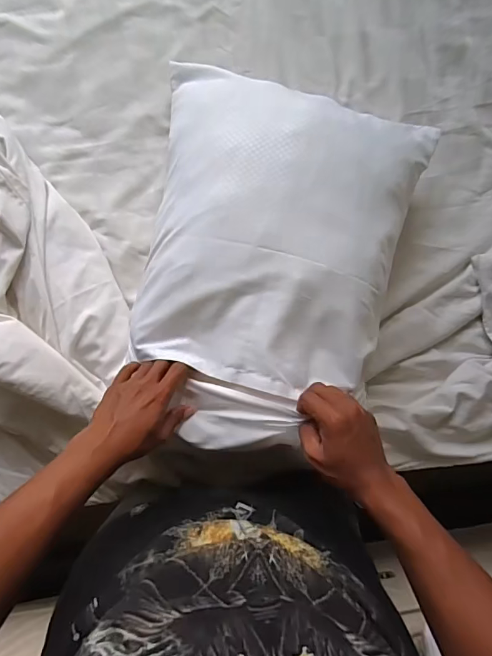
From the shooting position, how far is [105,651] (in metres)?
0.237

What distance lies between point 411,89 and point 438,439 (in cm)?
60.2

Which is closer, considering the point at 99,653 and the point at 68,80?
the point at 99,653

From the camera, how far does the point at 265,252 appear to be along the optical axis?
50.7 centimetres

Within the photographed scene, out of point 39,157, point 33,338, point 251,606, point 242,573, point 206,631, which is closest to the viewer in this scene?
point 206,631

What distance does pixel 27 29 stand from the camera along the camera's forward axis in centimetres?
66.0

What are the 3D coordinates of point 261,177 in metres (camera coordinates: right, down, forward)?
(0.019, -0.185, 0.519)

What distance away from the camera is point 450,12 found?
2.426ft

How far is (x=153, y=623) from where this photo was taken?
0.258 metres

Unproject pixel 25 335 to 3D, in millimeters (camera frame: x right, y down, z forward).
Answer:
(-293, 10, 564)

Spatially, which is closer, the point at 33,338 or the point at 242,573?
the point at 242,573

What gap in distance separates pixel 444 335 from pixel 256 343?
0.379 meters

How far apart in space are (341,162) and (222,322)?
0.252 meters

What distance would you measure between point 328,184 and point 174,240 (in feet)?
0.664

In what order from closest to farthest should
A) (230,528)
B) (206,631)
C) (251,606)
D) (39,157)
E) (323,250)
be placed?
(206,631), (251,606), (230,528), (323,250), (39,157)

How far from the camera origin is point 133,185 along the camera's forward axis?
676 millimetres

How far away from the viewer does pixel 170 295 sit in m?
0.520

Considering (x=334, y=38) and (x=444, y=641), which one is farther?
(x=334, y=38)

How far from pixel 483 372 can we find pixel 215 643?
62.1cm

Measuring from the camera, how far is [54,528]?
1.207 ft

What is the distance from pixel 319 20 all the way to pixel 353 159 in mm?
351

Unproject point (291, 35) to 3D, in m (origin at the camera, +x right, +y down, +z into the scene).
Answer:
(0.077, -0.491, 0.712)

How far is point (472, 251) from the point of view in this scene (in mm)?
738
